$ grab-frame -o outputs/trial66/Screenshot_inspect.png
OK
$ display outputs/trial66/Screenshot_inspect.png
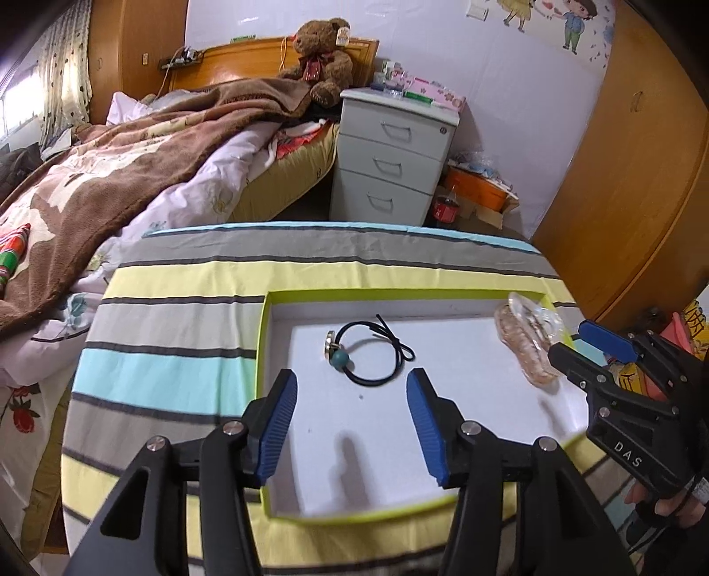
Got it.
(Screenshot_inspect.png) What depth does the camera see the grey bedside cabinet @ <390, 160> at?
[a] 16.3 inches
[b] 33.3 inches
b
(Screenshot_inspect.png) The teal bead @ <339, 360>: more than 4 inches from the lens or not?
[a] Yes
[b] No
a
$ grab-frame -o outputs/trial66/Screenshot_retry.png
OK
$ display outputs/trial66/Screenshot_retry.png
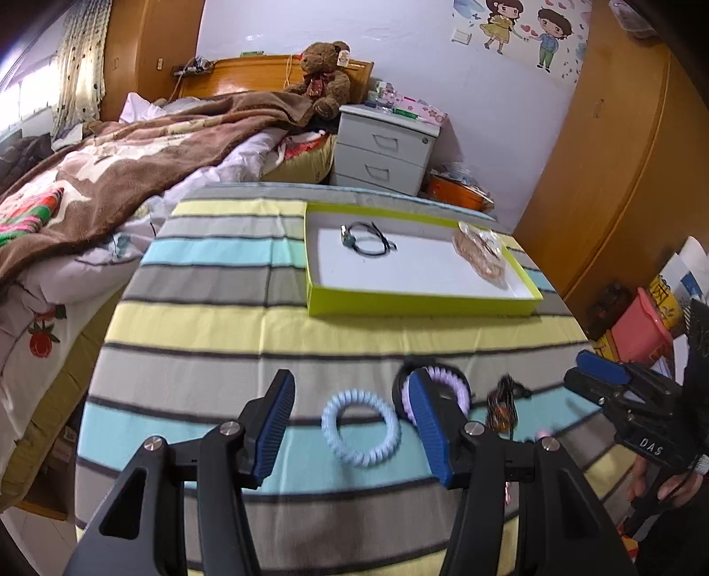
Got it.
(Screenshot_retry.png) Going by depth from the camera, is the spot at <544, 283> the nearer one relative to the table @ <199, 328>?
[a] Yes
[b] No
b
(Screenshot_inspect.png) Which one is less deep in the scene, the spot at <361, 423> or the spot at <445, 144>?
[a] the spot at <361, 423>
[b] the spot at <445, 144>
a
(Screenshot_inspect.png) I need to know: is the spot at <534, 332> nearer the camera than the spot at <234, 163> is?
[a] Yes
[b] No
a
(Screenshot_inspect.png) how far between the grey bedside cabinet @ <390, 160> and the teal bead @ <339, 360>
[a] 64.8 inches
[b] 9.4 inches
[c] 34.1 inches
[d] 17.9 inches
c
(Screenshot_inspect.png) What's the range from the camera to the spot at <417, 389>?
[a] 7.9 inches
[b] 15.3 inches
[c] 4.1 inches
c
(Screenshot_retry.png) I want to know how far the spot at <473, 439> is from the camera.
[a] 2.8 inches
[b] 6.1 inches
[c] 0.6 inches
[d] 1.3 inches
a
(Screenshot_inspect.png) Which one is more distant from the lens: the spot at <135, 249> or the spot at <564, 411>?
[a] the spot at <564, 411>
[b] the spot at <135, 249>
b
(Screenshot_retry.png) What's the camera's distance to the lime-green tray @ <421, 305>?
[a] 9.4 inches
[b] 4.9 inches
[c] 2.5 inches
a
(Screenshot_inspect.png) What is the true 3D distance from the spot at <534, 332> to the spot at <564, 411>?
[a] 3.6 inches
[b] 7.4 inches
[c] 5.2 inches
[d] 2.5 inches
a
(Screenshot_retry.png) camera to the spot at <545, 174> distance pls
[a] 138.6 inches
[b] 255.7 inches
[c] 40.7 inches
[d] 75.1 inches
c
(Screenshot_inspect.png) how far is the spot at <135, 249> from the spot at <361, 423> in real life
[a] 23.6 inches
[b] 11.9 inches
b
